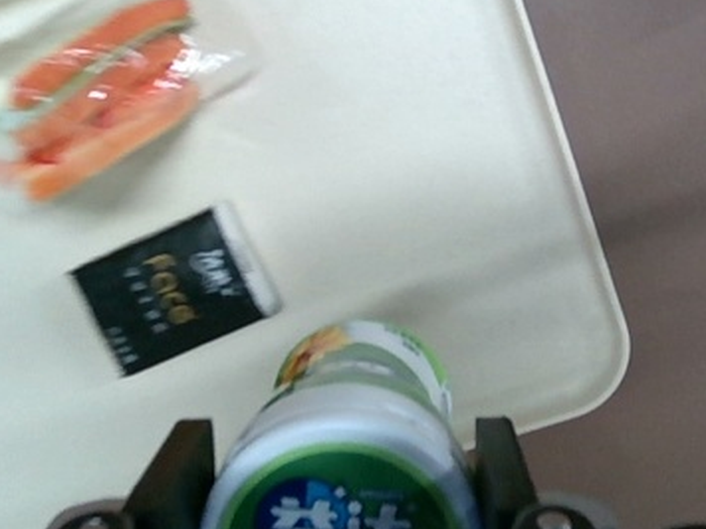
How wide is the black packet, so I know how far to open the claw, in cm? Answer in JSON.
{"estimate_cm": 7}
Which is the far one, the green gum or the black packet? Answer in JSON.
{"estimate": "black packet"}
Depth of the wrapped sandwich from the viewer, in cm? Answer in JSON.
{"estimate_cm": 26}
